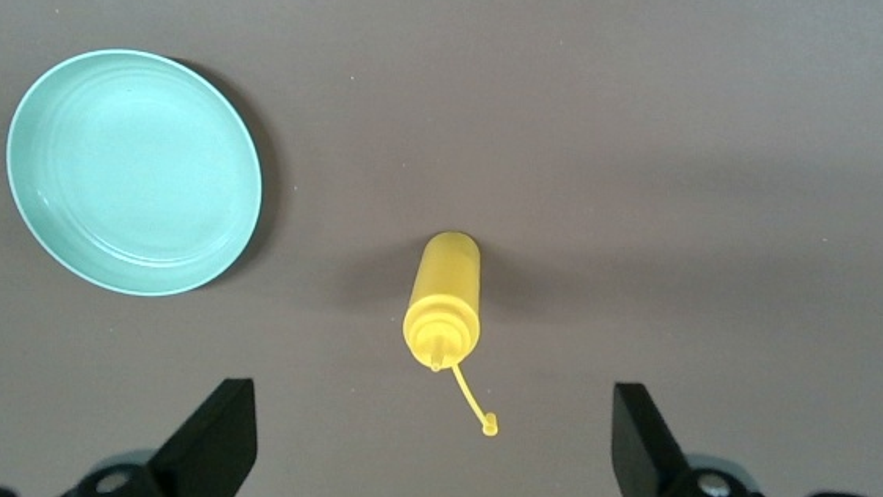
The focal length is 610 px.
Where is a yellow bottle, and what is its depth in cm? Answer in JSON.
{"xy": [441, 316], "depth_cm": 36.9}
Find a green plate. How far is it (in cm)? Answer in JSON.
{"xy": [134, 172], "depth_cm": 49.3}
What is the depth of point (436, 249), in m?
0.47
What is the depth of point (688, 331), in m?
0.52
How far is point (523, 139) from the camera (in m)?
0.49
